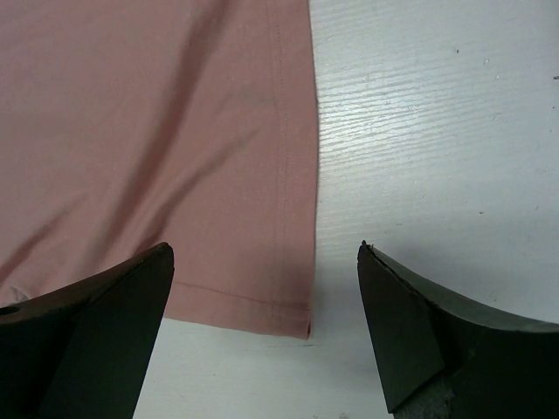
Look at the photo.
What depth would a depth sensor at the camera report for the pink cloth at [158, 120]?
approximately 9.3 inches
Test item: indicate whether the pink cloth at [158, 120] is located left or right of the gripper.
left
